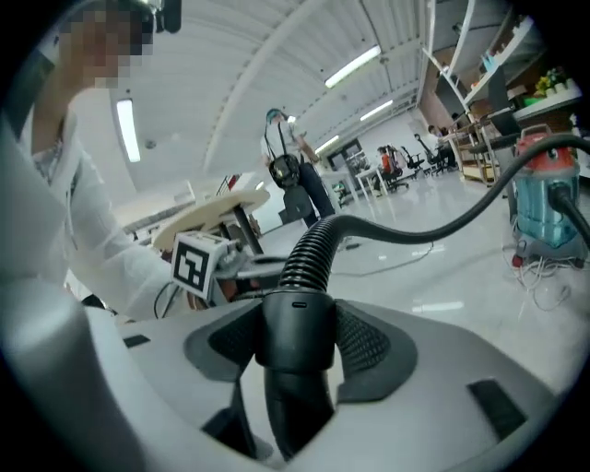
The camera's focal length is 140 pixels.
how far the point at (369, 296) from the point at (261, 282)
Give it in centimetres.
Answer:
About 62.9 cm
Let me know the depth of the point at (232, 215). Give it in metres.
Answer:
About 1.119 m
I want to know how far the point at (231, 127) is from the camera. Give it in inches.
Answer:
About 102.5 in
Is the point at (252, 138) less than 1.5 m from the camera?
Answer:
Nope
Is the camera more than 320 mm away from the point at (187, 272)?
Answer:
Nope
